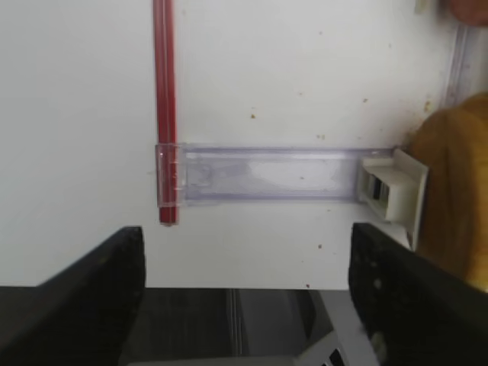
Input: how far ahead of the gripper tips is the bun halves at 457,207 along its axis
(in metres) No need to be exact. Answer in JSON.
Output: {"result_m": 0.04}
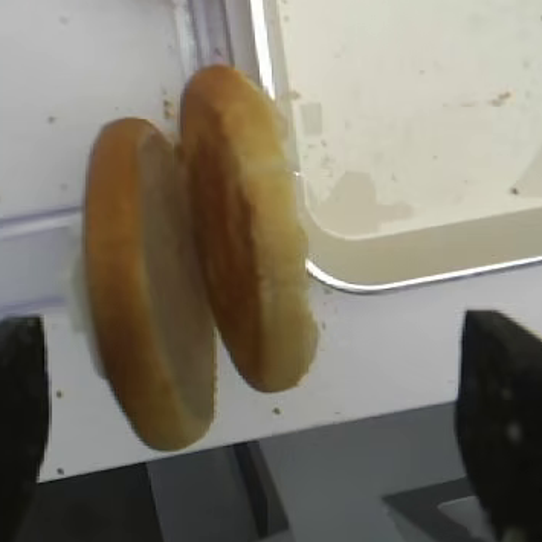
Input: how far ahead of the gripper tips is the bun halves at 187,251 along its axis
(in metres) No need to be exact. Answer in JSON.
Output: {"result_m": 0.08}
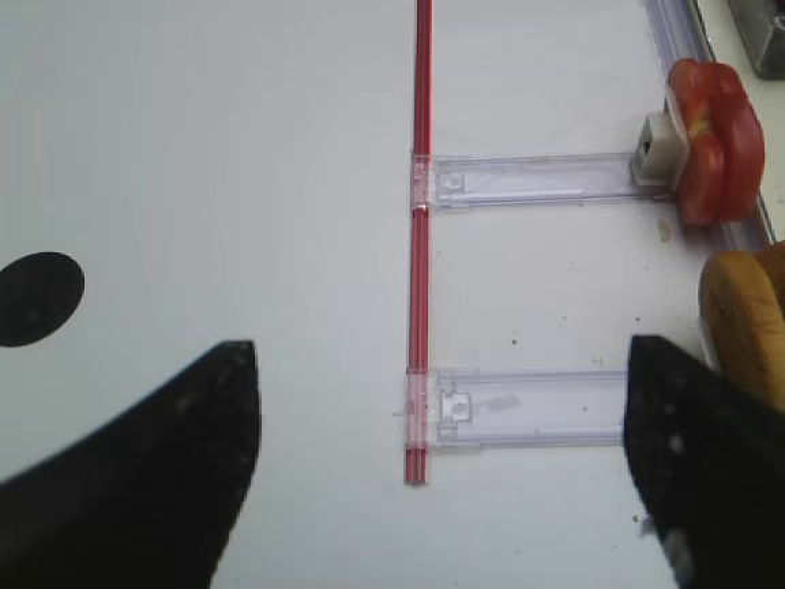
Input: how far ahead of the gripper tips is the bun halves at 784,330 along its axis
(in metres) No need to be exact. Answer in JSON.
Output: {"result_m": 0.11}
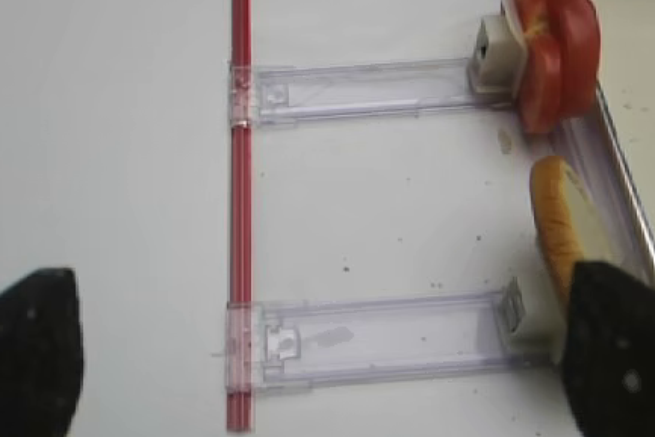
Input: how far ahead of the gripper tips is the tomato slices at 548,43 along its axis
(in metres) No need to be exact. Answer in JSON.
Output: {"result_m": 0.23}
